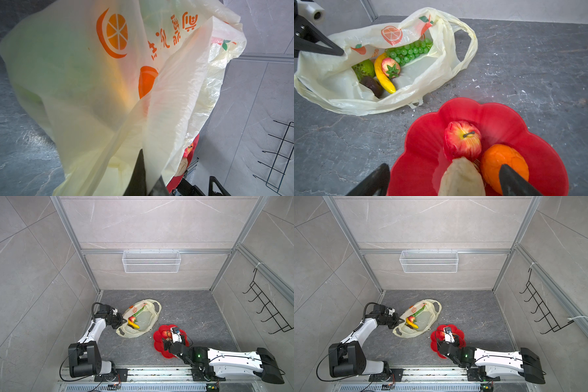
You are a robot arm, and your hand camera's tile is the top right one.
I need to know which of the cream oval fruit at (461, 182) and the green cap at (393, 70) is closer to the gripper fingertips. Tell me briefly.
Looks like the cream oval fruit.

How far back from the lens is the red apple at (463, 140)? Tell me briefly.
Around 18.3 cm.

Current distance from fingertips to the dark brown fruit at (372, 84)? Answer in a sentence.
That's about 30.0 cm.

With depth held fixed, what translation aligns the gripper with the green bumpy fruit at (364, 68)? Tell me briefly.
Approximately 23.1 cm to the left and 1.3 cm up.

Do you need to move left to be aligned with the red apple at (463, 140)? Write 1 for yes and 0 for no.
0

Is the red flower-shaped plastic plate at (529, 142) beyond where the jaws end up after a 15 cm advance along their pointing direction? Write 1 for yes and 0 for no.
0

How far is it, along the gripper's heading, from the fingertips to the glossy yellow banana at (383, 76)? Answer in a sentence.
That'd be 27.2 cm.

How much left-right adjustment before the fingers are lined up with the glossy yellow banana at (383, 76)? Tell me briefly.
17.2 cm to the left.

